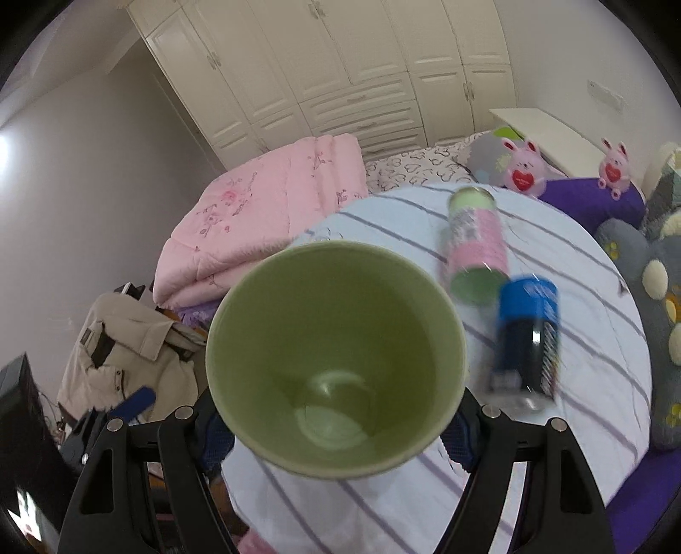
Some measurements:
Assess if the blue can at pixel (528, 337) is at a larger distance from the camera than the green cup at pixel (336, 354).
yes
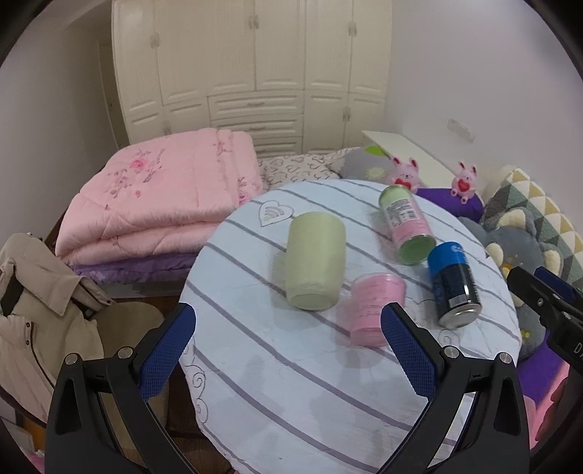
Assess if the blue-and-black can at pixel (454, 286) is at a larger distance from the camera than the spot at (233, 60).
no
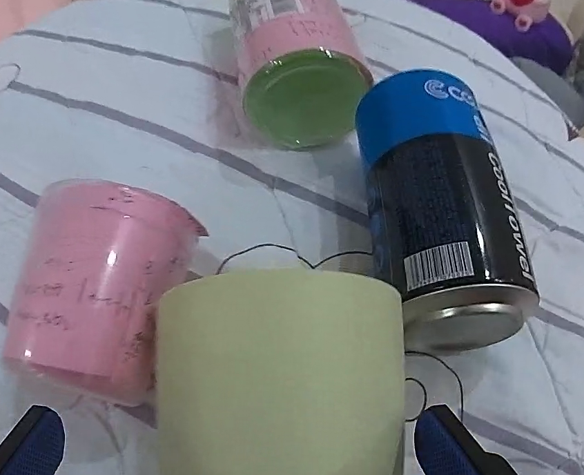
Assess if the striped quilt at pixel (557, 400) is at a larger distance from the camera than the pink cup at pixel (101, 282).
yes
